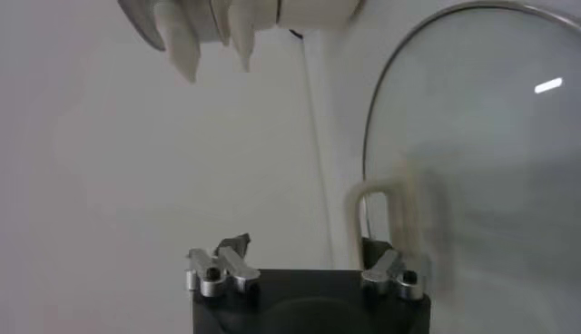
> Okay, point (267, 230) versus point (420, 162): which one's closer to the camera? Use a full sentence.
Measured from the camera, the closer of point (267, 230) and point (420, 162) is point (420, 162).
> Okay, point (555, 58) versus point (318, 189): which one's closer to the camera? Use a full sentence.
Measured from the camera, the closer of point (555, 58) and point (318, 189) is point (555, 58).
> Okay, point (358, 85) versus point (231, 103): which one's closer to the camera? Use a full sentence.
Measured from the camera, the closer of point (358, 85) and point (231, 103) is point (358, 85).
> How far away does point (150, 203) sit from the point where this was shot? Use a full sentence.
In this image, the depth of point (150, 203) is roughly 55.3 centimeters.
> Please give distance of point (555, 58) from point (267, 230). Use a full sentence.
In the real scene, point (555, 58) and point (267, 230) are separated by 50.7 centimeters, point to point.
